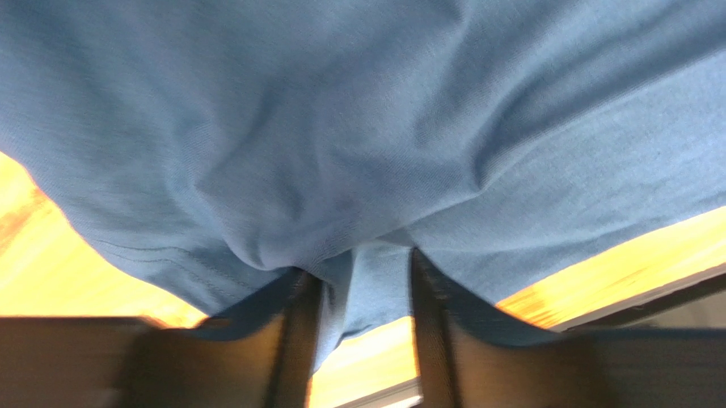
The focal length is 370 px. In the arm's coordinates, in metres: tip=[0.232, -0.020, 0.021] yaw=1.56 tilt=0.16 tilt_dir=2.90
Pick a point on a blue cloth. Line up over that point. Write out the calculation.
Blue cloth: at (253, 137)
Going straight down, the gripper lands at: (366, 246)
Offset right in the picture ≈ -0.038 m
Offset up in the picture ≈ 0.049 m
Picture right, in the arm's axes = (cos(yaw), sin(yaw)) = (cos(1.56), sin(1.56)) = (0.011, 1.000)
Picture up, in the arm's axes = (-sin(yaw), cos(yaw)) = (-1.000, 0.011)
Move = offset right × picture right + offset up × picture up = -0.038 × (0.011, 1.000) + 0.049 × (-1.000, 0.011) = (-0.049, -0.037) m
Target = tip + move = (0.232, -0.020) + (-0.049, -0.037) = (0.183, -0.057) m
Length of the move = √((-0.049)² + (-0.037)²) = 0.061 m
Lined up before moving (within 0.02 m)? 0.061 ≥ 0.02, so no
